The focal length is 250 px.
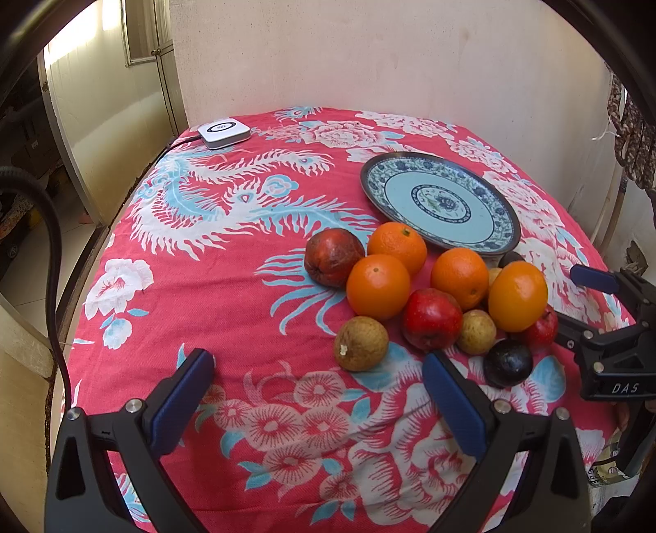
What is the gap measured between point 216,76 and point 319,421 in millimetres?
470

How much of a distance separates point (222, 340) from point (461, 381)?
11.1 cm

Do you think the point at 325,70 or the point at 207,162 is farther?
the point at 325,70

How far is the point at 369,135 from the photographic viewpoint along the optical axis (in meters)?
0.30

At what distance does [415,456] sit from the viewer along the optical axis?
0.08 metres

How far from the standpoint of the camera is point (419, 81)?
331 millimetres

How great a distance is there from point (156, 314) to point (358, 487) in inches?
5.51

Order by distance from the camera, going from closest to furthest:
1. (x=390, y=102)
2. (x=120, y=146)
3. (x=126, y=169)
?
(x=390, y=102)
(x=120, y=146)
(x=126, y=169)

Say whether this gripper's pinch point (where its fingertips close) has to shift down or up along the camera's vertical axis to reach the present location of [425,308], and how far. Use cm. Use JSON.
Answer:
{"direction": "up", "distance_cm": 2.3}

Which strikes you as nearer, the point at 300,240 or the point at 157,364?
the point at 157,364

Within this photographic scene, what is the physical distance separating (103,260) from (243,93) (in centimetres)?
34.6

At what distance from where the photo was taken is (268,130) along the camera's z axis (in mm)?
304

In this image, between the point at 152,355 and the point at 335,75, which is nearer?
the point at 152,355

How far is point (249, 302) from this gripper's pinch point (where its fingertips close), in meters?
0.04

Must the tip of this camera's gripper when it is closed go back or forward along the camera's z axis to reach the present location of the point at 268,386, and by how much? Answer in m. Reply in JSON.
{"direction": "back", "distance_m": 0.025}

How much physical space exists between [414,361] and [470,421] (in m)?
0.05

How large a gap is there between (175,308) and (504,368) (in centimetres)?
17.9

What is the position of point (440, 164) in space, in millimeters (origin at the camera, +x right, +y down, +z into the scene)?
(132, -124, 225)

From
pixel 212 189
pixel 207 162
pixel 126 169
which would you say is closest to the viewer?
pixel 212 189

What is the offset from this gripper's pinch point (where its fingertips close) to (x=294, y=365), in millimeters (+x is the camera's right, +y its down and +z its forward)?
(-10, 4, -19)

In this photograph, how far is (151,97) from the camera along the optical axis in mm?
1241

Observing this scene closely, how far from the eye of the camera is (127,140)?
1103 millimetres

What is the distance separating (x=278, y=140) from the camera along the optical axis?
0.28 meters

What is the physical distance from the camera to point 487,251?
5.82 inches

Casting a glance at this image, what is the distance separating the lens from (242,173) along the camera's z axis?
224 mm

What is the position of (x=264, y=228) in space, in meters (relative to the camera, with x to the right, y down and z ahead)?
(-0.037, -0.037, 0.172)

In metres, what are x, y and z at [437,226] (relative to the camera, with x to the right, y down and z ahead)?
(0.091, -0.041, 0.171)
